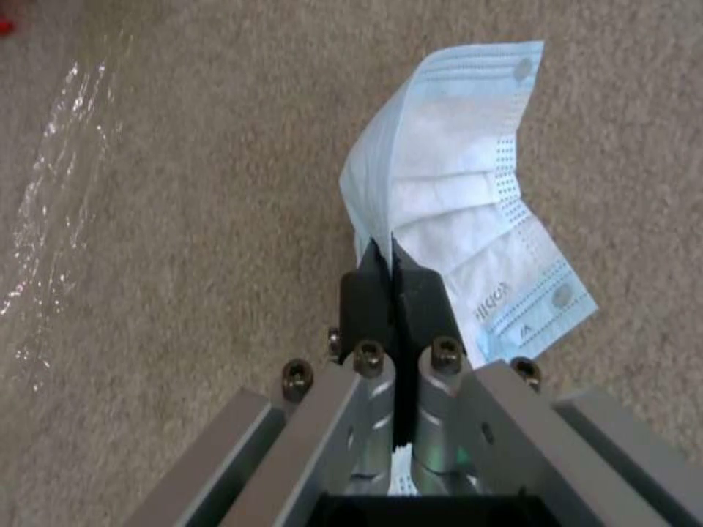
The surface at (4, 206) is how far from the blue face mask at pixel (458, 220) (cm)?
21.0 centimetres.

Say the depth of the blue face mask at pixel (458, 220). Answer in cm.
14.6 centimetres.

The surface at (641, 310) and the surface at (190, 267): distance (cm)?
18.0 centimetres.

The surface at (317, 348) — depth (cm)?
14.6 centimetres.

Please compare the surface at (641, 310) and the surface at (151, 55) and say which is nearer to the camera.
The surface at (641, 310).

